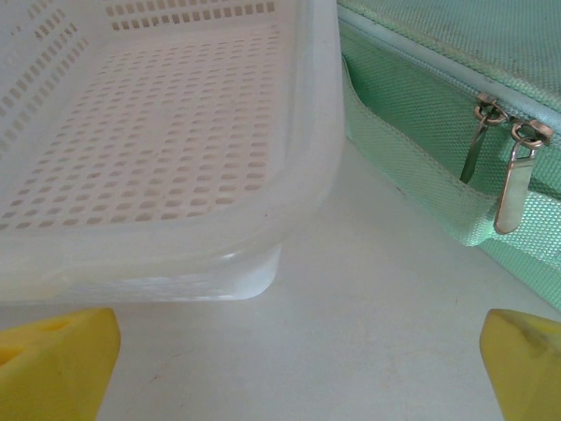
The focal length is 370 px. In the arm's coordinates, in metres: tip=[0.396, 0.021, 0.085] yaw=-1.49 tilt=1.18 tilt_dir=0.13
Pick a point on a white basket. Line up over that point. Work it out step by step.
White basket: at (170, 131)
Going straight down, the gripper lands at: (319, 395)
Gap right in the picture ≈ -0.101 m
Gap up in the picture ≈ 0.171 m
Picture right, in the arm's axes = (cos(yaw), sin(yaw)) = (cos(-1.49), sin(-1.49)) = (0.081, -0.997)
Picture up, in the arm's axes = (-sin(yaw), cos(yaw)) = (0.997, 0.081)
Move = gap right × picture right + gap up × picture up = -0.101 × (0.081, -0.997) + 0.171 × (0.997, 0.081) = (0.162, 0.115) m
Target = tip + move = (0.396, 0.021) + (0.162, 0.115) = (0.558, 0.136) m
Length of the move = √(0.162² + 0.115²) = 0.199 m
Lined up to begin with (within 0.02 m)? 0.199 ≥ 0.02, so no
